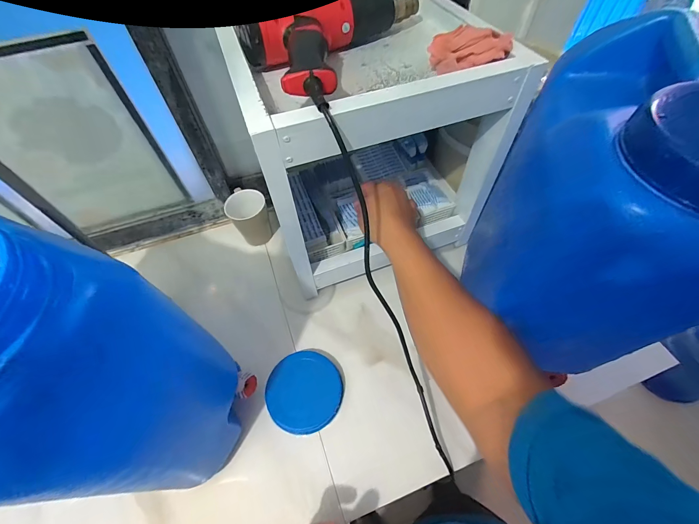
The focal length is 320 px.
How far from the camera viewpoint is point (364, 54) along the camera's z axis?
462 mm

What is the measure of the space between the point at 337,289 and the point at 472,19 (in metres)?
0.48

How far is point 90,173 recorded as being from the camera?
0.57 meters

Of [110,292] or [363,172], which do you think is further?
[363,172]

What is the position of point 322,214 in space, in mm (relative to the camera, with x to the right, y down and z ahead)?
(-52, -92, 611)

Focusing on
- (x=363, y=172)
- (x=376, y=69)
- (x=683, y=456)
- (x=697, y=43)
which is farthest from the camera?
(x=683, y=456)

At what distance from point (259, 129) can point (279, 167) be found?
0.05 m

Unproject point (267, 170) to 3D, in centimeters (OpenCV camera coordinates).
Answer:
(-9.1, -10.2, 35.1)

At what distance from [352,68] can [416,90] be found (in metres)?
0.14

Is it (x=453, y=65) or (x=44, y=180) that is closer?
(x=453, y=65)

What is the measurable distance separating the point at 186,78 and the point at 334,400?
0.59 m

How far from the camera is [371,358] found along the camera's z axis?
550 mm

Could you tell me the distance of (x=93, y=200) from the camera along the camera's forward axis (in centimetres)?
60.3

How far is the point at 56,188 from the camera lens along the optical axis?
55.4 cm

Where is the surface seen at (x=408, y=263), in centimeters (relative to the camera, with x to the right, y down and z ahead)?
(7.4, 0.2, 39.0)

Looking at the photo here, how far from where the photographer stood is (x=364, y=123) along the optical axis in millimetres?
358

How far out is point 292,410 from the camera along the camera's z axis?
48.5 cm

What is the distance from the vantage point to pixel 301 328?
58.2cm

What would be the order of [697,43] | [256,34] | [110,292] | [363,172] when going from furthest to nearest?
1. [363,172]
2. [256,34]
3. [697,43]
4. [110,292]

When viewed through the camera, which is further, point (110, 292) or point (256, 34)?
point (256, 34)

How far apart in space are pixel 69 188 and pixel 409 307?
630 mm

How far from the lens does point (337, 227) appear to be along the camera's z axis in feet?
1.92

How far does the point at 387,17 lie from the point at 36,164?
1.984ft
